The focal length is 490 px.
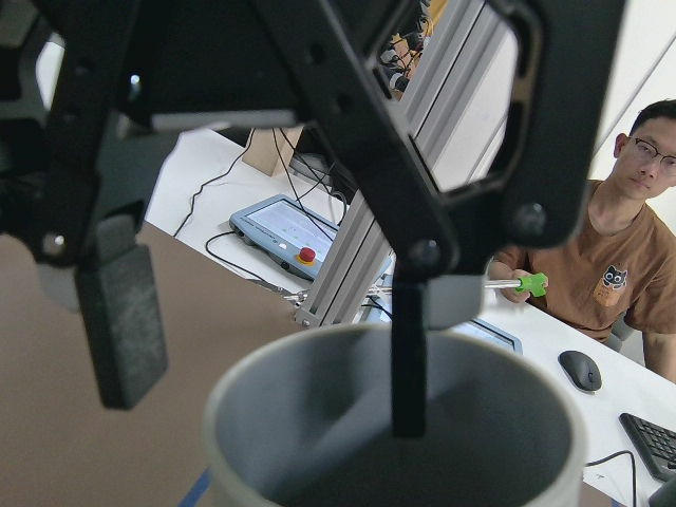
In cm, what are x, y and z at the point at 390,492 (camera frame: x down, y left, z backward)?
(7.5, -1.6, -15.2)

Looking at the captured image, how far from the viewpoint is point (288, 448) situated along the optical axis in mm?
147

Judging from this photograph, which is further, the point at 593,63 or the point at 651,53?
the point at 651,53

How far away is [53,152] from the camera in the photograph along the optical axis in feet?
0.357

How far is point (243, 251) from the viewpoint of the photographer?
901 mm

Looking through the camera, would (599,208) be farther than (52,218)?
Yes

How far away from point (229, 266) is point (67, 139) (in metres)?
0.752

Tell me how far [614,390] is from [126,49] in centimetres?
117.0

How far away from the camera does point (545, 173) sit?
0.304 feet

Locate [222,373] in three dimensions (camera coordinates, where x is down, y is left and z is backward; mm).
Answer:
(123, 118, -493)

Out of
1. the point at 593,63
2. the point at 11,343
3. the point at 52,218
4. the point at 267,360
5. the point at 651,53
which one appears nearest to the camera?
the point at 593,63

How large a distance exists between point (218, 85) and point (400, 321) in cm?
6.4

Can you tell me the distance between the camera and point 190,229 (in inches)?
35.32

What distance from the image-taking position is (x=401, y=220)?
96 mm

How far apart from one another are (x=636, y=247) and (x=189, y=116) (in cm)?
154.3

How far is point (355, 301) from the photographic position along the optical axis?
57.1 centimetres

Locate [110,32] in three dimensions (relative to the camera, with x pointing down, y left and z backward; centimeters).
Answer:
(-4.5, 4.6, -9.9)

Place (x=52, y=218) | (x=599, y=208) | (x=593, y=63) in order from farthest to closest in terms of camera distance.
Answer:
1. (x=599, y=208)
2. (x=52, y=218)
3. (x=593, y=63)

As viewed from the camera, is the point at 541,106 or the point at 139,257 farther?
the point at 139,257

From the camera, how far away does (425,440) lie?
0.152 m

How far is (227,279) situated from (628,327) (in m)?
1.480

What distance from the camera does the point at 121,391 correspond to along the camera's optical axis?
0.410ft

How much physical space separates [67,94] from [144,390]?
77 mm
